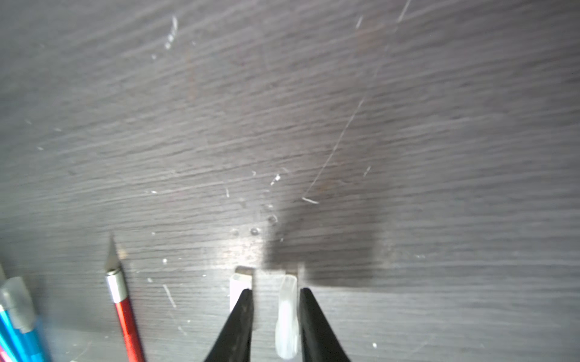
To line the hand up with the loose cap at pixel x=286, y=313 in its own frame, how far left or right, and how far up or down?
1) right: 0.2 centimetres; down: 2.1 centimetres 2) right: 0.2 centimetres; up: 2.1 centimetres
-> 1
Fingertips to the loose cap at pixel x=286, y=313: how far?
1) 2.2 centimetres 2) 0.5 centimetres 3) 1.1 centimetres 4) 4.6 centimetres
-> 1
